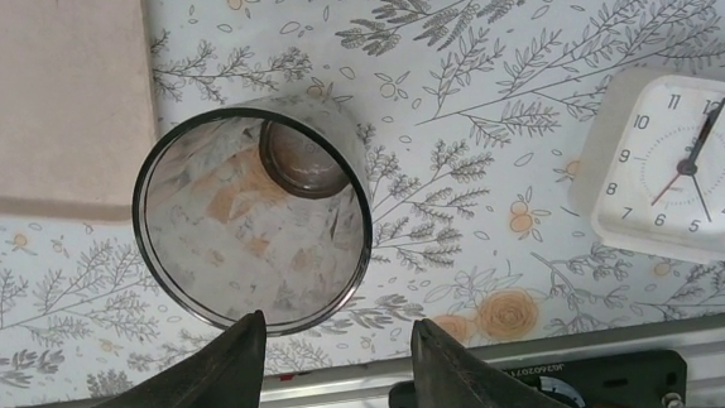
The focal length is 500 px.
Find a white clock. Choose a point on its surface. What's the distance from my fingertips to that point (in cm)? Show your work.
Where the fingertips would meet: at (337, 327), depth ≈ 14.9 cm
White clock: at (667, 164), depth ≈ 25.0 cm
Forward = object depth - fingertip depth = 25.0 - 14.9 = 10.1 cm
Right of the fingertips ≈ 16.6 cm
Down from the fingertips ≈ -6.9 cm
Distance = √(forward² + right² + down²) = √(10.1² + 16.6² + (-6.9)²) = 20.6 cm
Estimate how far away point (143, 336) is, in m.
0.37
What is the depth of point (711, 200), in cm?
25.5
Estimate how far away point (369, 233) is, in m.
0.16
